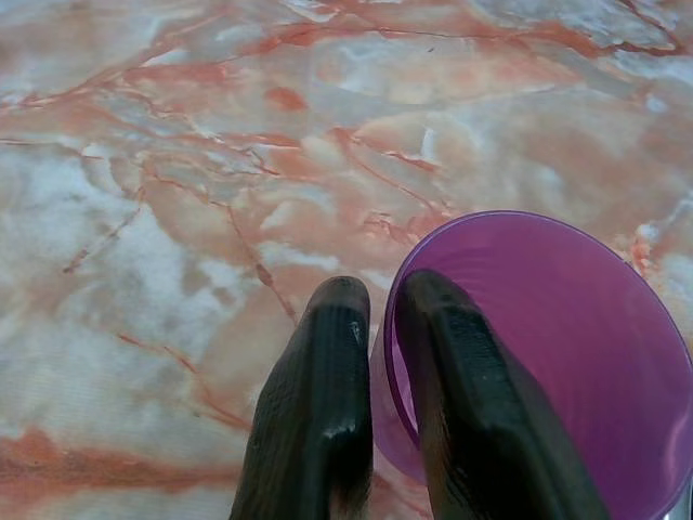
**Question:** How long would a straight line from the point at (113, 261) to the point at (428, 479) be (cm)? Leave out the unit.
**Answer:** 16.6

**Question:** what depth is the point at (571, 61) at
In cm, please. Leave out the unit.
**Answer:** 34.1

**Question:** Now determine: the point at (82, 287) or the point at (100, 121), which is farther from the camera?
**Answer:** point at (100, 121)

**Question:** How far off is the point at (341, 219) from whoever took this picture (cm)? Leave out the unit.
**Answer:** 21.8

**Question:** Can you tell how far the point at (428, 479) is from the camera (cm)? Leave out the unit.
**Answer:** 7.5

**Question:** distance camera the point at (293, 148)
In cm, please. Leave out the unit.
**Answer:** 24.2

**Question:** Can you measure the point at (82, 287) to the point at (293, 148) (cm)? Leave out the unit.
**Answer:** 12.4

